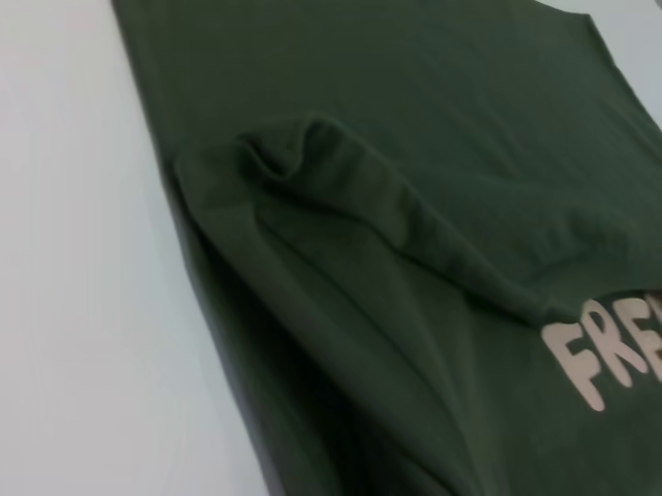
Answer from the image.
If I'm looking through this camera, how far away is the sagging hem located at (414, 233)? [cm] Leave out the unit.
30.3
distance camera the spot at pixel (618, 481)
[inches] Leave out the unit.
11.4
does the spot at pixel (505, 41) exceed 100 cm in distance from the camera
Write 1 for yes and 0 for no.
0
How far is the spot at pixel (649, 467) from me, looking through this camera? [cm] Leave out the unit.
30.6
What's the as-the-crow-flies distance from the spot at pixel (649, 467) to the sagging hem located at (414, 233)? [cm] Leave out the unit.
16.0
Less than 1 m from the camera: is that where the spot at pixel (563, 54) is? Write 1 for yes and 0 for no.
1
